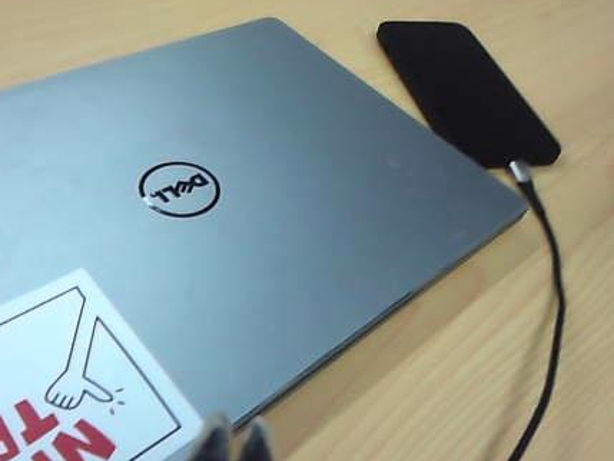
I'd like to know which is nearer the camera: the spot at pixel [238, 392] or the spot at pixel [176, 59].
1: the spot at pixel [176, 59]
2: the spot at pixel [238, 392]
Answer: 2
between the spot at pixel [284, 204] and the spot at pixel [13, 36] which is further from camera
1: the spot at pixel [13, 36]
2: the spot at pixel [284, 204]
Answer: 1
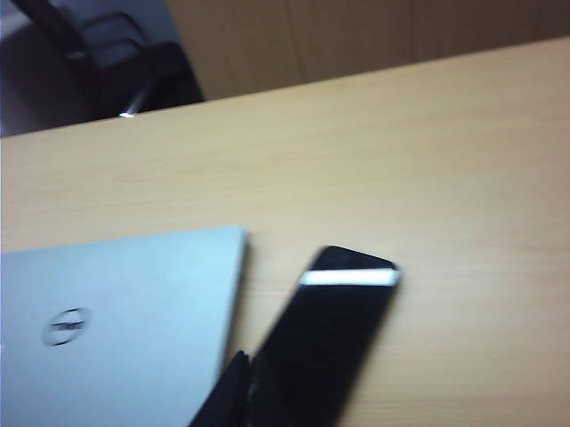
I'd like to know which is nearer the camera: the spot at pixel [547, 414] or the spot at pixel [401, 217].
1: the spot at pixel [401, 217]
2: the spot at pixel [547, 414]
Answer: 2
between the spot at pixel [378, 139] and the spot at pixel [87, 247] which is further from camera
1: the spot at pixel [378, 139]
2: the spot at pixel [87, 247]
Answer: 1
